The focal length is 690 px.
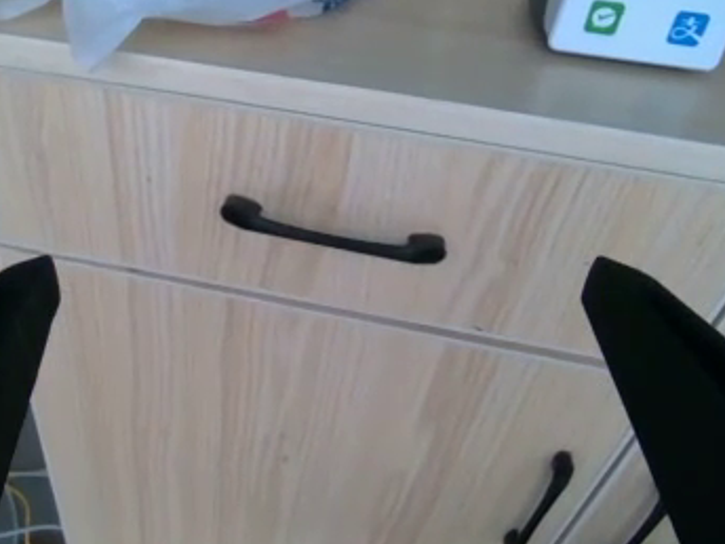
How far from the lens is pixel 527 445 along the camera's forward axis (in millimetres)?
524

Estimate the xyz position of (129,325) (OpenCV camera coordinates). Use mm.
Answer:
(-169, 39, 494)

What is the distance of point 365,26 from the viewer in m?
0.435

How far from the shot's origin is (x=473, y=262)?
426 millimetres

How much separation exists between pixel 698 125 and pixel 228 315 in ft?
0.968

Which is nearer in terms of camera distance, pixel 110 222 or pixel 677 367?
pixel 677 367

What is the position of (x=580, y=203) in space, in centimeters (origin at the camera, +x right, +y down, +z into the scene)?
(11.4, -3.6, 39.4)

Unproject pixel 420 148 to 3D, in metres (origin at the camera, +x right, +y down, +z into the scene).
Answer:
(0.029, -0.065, 0.381)

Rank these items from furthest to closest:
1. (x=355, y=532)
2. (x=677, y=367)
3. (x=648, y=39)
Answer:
(x=355, y=532)
(x=648, y=39)
(x=677, y=367)

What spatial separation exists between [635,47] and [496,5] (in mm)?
107

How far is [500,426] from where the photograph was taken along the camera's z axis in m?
0.515

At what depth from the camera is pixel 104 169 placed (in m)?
0.412

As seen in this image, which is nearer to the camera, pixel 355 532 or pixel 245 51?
pixel 245 51

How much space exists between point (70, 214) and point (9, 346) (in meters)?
0.368

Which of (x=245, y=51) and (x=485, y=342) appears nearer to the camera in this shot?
(x=245, y=51)

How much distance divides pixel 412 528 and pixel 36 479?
85.6 cm

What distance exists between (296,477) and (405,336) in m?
0.197

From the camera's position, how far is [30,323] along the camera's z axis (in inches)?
4.20

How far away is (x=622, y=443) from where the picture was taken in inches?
20.16

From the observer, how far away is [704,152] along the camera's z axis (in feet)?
1.216

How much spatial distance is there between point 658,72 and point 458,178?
14.3 cm

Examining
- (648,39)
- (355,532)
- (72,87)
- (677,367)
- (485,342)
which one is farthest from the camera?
(355,532)

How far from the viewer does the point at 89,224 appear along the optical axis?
1.443 ft
